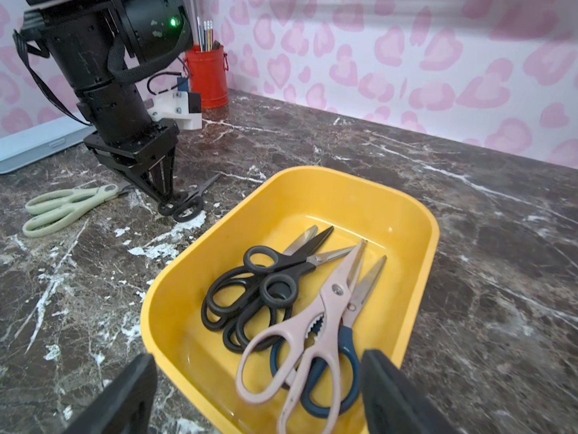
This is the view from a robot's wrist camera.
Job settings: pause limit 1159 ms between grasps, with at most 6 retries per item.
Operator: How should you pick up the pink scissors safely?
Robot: By the handles, keeping clear of the blades
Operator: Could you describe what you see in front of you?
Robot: A yellow bin holding several pairs of scissors with black, pink and dark blue handles sits on a dark marbled surface. Behind it, a black robot arm is at a small pair of dark scissors, with a pale green-handled pair lying nearby. A red container of slender items stands near a wall patterned with pink hearts.
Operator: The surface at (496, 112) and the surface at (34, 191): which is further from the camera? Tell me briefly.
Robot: That would be the surface at (496, 112).
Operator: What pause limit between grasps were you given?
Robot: 1159 ms
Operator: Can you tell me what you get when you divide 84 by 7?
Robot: 84 divided by 7 is 12.
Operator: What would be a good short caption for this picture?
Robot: Robot arm beside a bin of scissors
